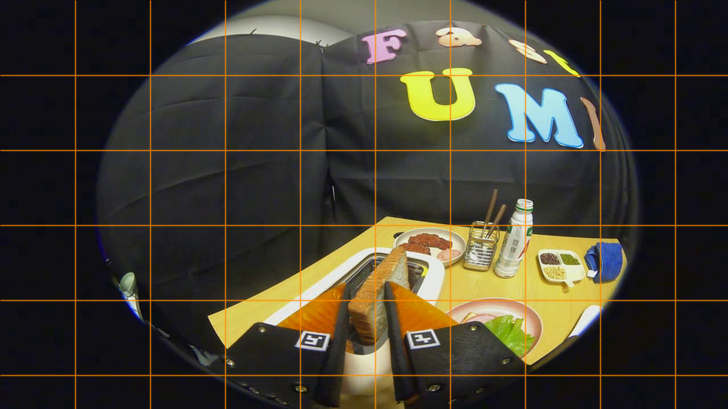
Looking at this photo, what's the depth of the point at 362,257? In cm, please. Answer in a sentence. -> It's roughly 22.7 centimeters from the lens.
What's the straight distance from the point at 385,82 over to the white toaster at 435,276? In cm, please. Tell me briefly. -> Close to 95.8 centimeters.
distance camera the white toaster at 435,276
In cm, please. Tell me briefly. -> Depth: 17.4 centimeters.
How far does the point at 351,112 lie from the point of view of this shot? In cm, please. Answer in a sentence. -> I'd say 84.5 centimeters.
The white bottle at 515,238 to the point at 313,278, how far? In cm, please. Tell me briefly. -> Roughly 48.1 centimeters.
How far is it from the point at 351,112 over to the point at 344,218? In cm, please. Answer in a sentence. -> I'd say 67.7 centimeters.
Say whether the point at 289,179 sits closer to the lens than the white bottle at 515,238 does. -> No
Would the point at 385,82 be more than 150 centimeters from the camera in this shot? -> No
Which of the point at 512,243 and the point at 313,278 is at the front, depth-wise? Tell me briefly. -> The point at 512,243, it seems.
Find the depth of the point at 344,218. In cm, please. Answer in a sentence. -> Its depth is about 105.3 centimeters.
